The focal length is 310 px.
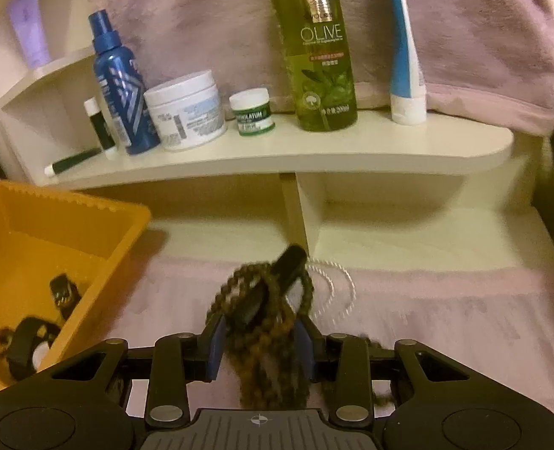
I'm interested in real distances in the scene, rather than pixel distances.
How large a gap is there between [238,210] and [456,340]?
254 millimetres

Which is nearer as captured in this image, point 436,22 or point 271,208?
point 436,22

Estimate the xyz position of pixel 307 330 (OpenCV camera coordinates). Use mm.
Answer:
(11, 36, 104)

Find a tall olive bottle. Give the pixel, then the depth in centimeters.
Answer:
(319, 38), 18.3 centimeters

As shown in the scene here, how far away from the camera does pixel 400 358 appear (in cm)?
7.6

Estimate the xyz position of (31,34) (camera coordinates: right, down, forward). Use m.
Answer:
(-0.263, -0.219, 0.222)

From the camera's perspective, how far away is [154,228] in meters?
0.357

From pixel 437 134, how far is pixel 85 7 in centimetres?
37.7

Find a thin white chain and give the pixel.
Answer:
[353, 288]

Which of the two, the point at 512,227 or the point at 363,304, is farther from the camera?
the point at 512,227

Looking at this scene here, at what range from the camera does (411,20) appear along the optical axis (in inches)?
7.32

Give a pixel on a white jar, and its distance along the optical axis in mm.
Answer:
(185, 110), 236 mm

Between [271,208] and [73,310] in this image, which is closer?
[73,310]

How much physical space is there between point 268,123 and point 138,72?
5.41 inches

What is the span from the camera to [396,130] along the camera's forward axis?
0.208m

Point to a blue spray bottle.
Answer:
(120, 84)

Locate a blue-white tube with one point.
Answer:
[404,59]

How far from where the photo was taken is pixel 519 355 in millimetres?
147

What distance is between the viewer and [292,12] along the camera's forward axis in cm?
17.9

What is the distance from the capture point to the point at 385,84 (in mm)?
226

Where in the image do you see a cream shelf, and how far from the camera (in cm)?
[302, 156], 20.1 cm

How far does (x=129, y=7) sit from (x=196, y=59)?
96mm

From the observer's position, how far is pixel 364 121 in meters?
0.230
